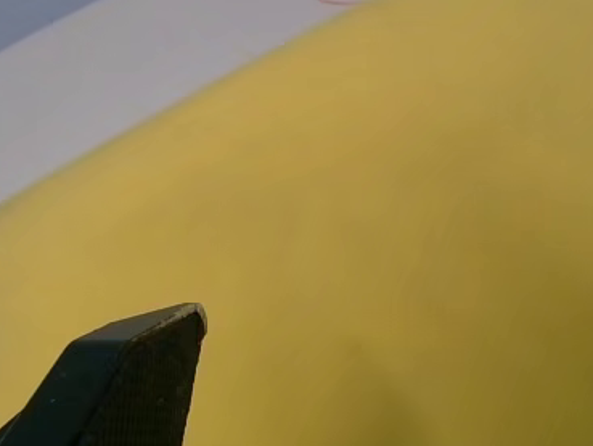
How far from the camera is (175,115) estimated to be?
0.344m

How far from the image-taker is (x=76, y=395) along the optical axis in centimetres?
6.7

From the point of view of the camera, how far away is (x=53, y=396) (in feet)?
0.219

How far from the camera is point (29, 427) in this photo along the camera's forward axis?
0.207 ft

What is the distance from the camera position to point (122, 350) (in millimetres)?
73

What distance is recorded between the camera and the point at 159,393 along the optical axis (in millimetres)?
82
